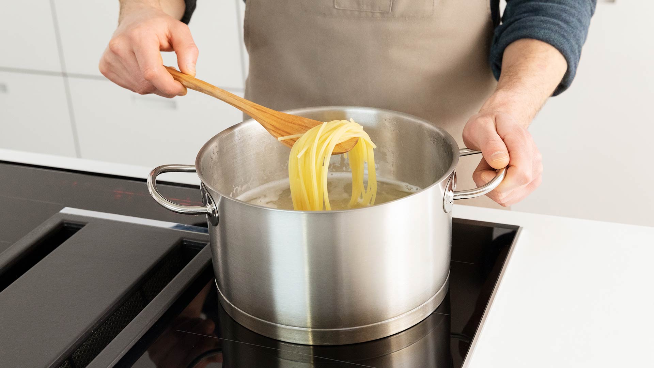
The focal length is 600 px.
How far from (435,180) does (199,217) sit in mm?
344

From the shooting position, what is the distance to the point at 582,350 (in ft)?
2.03

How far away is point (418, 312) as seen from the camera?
66 centimetres

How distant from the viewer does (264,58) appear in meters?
1.18

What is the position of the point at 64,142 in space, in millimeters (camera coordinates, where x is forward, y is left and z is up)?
(2777, 1207, 192)

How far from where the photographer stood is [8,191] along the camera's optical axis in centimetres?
97

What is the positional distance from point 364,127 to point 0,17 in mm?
2381

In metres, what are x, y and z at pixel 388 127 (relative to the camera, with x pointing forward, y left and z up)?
(0.83, -0.08, 0.08)

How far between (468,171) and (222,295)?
25.2 inches

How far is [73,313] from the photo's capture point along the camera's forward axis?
0.67 meters

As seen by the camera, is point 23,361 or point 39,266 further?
point 39,266

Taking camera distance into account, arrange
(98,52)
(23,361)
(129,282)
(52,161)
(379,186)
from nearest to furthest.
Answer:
(23,361) < (129,282) < (379,186) < (52,161) < (98,52)

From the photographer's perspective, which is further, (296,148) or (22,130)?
(22,130)

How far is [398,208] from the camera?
0.56 metres

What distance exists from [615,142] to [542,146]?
0.23 meters

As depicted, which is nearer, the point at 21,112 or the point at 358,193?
the point at 358,193

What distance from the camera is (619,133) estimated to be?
77.9 inches

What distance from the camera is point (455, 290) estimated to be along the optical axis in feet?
2.37

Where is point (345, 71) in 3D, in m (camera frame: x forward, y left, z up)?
(1.12, -0.03, 0.21)

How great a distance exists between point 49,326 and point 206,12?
1777mm

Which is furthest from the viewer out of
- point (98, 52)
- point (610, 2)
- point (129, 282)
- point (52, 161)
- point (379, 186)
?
point (98, 52)

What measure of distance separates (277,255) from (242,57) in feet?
5.97

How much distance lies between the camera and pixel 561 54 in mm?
1012
